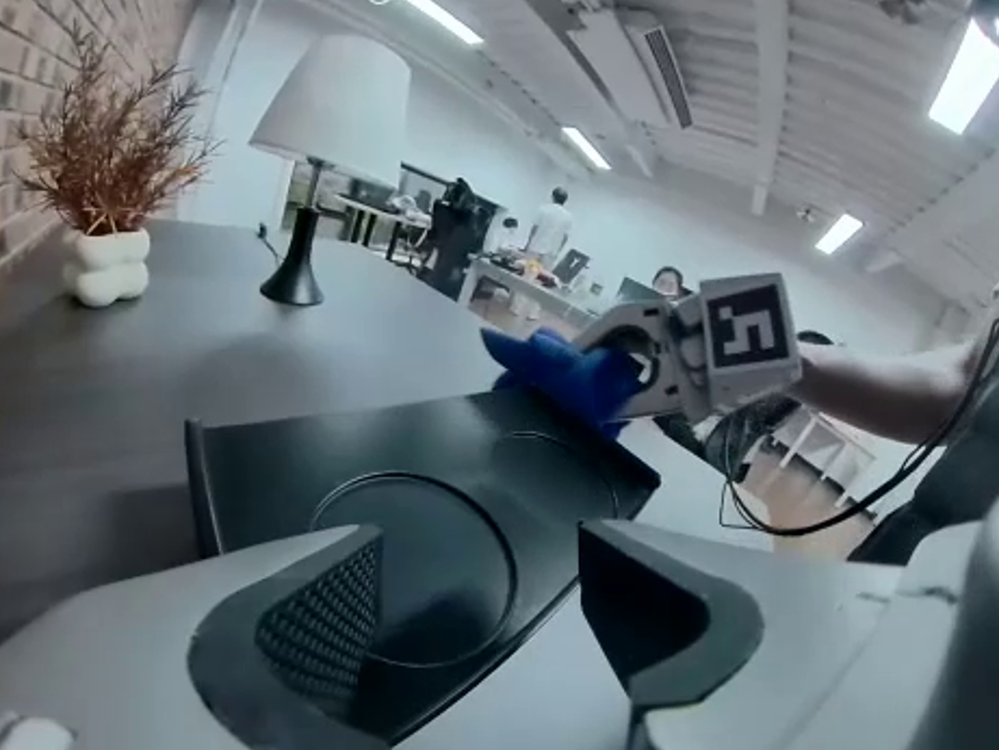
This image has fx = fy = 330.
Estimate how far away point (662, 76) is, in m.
1.877
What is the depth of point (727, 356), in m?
0.189
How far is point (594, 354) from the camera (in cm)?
27.2
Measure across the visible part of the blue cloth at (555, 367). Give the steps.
True size ≈ 14.3 cm
Opposite edges: (481, 335), (627, 398)
Apparent size = √((627 − 481)² + (398 − 335)²) = 159 px
